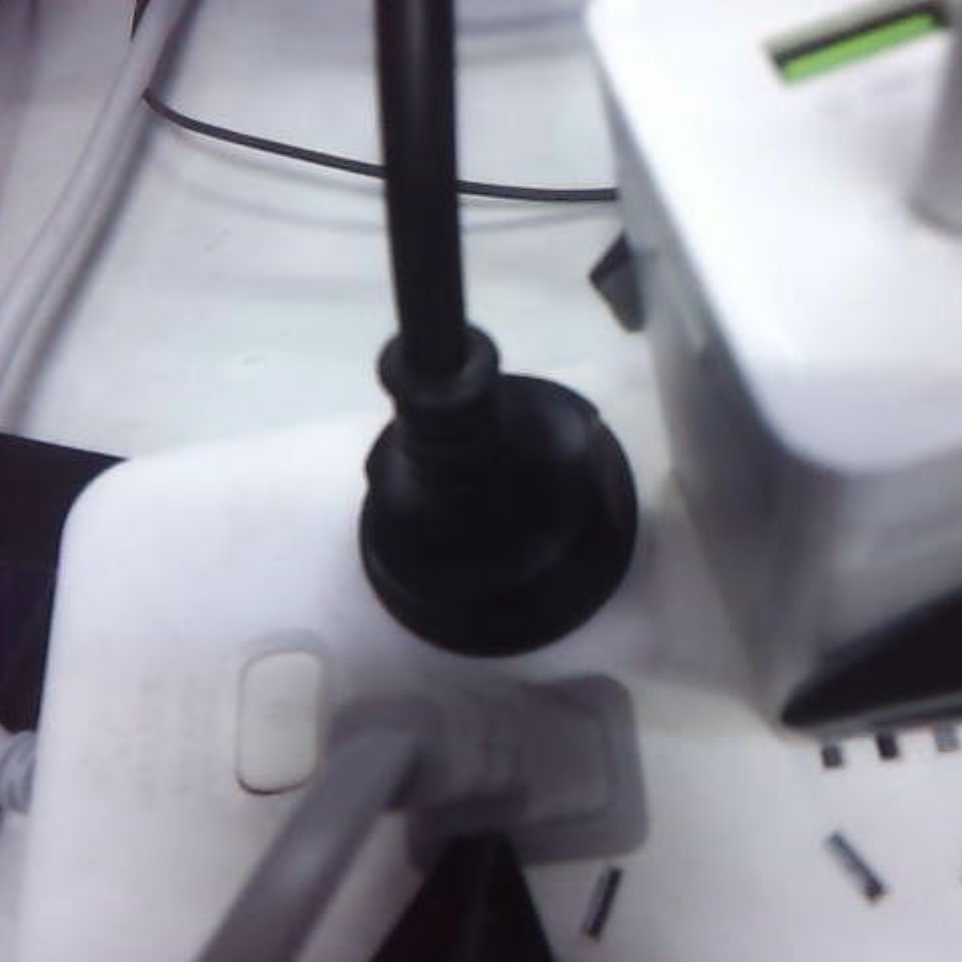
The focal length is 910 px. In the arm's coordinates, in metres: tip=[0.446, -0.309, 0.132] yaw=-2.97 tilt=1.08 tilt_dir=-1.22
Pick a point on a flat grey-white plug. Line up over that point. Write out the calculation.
Flat grey-white plug: pixel (524, 762)
Going straight down, the gripper lands at: (481, 847)
Gap right in the image ≈ 0.003 m
Gap up in the image ≈ 0.010 m
Image right, in the arm's axes = (cos(yaw), sin(yaw)) = (cos(-2.97), sin(-2.97)) = (-0.985, -0.171)
Image up, in the arm's axes = (-sin(yaw), cos(yaw)) = (0.171, -0.985)
Move = gap right × image right + gap up × image up = 0.003 × (-0.985, -0.171) + 0.010 × (0.171, -0.985) = (-0.001, -0.010) m
Target = tip + move = (0.446, -0.309) + (-0.001, -0.010) = (0.445, -0.319) m
Distance to move = √((-0.001)² + (-0.010)²) = 0.010 m
Lined up before the move (within 0.02 m)? 0.010 < 0.02, so yes
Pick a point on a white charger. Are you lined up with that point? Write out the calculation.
White charger: pixel (854, 341)
Going straight down, the gripper lands at: (481, 847)
Gap right in the image ≈ 0.042 m
Gap up in the image ≈ 0.017 m
Image right, in the arm's axes = (cos(yaw), sin(yaw)) = (cos(-2.97), sin(-2.97)) = (-0.985, -0.171)
Image up, in the arm's axes = (-sin(yaw), cos(yaw)) = (0.171, -0.985)
Move = gap right × image right + gap up × image up = 0.042 × (-0.985, -0.171) + 0.017 × (0.171, -0.985) = (-0.038, -0.024) m
Target = tip + move = (0.446, -0.309) + (-0.038, -0.024) = (0.408, -0.333) m
Distance to move = √((-0.038)² + (-0.024)²) = 0.045 m
Lined up (within 0.02 m)? 0.045 ≥ 0.02, so no
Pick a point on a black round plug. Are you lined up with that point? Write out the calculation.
Black round plug: pixel (494, 512)
Going straight down, the gripper lands at: (481, 847)
Gap right in the image ≈ 0.004 m
Gap up in the image ≈ 0.033 m
Image right, in the arm's axes = (cos(yaw), sin(yaw)) = (cos(-2.97), sin(-2.97)) = (-0.985, -0.171)
Image up, in the arm's axes = (-sin(yaw), cos(yaw)) = (0.171, -0.985)
Move = gap right × image right + gap up × image up = 0.004 × (-0.985, -0.171) + 0.033 × (0.171, -0.985) = (0.002, -0.033) m
Target = tip + move = (0.446, -0.309) + (0.002, -0.033) = (0.448, -0.342) m
Distance to move = √(0.002² + (-0.033)²) = 0.033 m
Lined up (within 0.02 m)? 0.033 ≥ 0.02, so no
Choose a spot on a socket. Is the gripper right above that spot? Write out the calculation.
Socket: pixel (173, 602)
Going straight down, the gripper lands at: (481, 847)
Gap right in the image ≈ -0.052 m
Gap up in the image ≈ 0.035 m
Image right, in the arm's axes = (cos(yaw), sin(yaw)) = (cos(-2.97), sin(-2.97)) = (-0.985, -0.171)
Image up, in the arm's axes = (-sin(yaw), cos(yaw)) = (0.171, -0.985)
Move = gap right × image right + gap up × image up = -0.052 × (-0.985, -0.171) + 0.035 × (0.171, -0.985) = (0.057, -0.026) m
Target = tip + move = (0.446, -0.309) + (0.057, -0.026) = (0.503, -0.335) m
Distance to move = √(0.057² + (-0.026)²) = 0.063 m
Lined up (within 0.02 m)? 0.063 ≥ 0.02, so no
